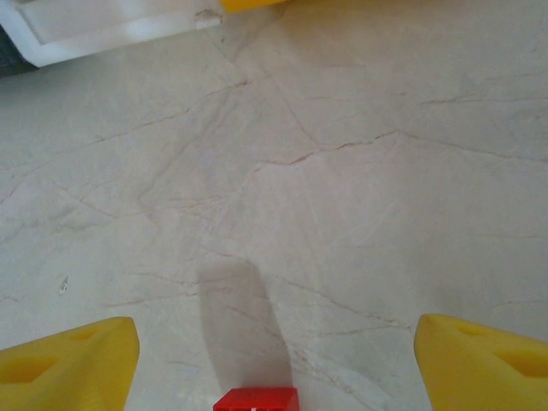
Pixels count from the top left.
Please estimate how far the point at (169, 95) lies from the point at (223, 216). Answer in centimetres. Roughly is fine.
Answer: About 8 centimetres, straight-line.
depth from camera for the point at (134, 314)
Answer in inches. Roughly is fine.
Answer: I'd say 7 inches.
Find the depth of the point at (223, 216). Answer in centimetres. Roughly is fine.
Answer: 17 centimetres.
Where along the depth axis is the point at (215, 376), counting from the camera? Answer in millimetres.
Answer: Estimated at 163 millimetres.
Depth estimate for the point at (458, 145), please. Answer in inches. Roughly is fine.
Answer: It's roughly 6 inches from the lens.
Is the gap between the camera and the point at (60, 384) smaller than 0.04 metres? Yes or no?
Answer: no
